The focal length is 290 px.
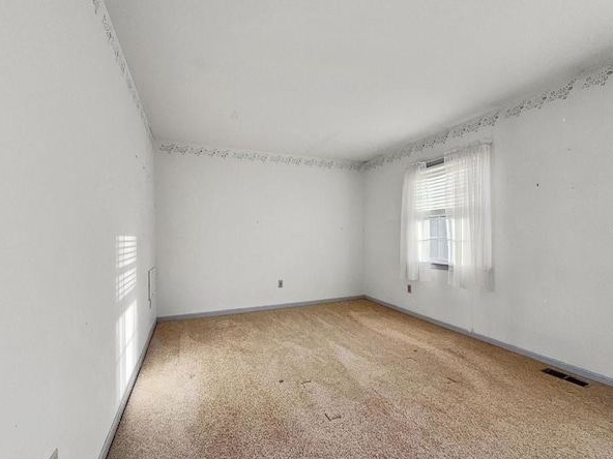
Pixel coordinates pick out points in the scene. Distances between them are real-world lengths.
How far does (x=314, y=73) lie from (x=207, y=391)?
2440 mm

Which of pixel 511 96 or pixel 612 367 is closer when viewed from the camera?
pixel 612 367

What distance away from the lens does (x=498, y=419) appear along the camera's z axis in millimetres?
1749

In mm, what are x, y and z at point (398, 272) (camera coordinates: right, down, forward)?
(1305, 614, 4169)

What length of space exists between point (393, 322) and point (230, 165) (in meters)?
2.99

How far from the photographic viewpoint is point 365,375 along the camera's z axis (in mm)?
2278

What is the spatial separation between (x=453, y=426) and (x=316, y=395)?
838 mm

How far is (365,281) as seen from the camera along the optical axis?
488 cm

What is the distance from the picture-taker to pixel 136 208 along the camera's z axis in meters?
2.33

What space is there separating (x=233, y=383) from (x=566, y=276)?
9.06 ft

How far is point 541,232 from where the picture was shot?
2542 millimetres

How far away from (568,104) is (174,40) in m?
2.97

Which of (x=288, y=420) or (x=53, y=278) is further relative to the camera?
(x=288, y=420)

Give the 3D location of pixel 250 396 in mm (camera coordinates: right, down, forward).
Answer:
(-389, 1148, 1978)

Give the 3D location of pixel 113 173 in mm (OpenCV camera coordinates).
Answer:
(-1121, -327, 1665)

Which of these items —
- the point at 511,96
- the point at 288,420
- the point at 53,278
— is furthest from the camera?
the point at 511,96

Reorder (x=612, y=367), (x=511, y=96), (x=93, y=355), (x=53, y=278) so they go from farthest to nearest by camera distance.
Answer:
(x=511, y=96) > (x=612, y=367) > (x=93, y=355) > (x=53, y=278)

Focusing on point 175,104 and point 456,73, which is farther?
point 175,104

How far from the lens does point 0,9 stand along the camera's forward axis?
2.29ft

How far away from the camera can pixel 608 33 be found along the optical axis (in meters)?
1.81

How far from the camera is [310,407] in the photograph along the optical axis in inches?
72.8

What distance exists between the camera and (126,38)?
69.4 inches

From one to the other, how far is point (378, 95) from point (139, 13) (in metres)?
1.82
